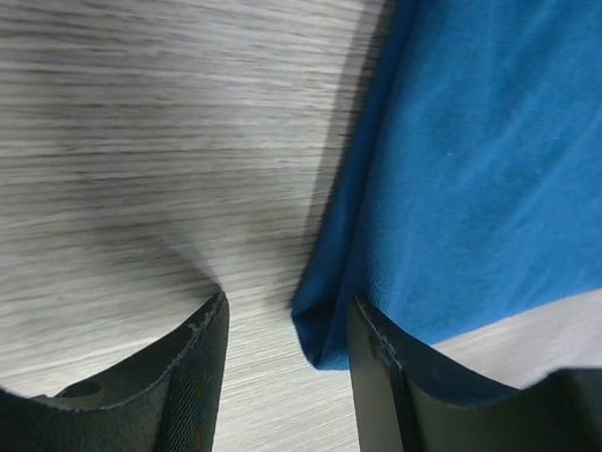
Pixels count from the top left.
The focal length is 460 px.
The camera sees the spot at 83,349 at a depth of 0.13 m.
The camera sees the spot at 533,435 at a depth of 0.04 m.
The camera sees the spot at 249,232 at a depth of 0.14 m.
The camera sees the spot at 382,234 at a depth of 0.15 m.
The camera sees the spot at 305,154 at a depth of 0.13 m.
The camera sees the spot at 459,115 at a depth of 0.14 m.
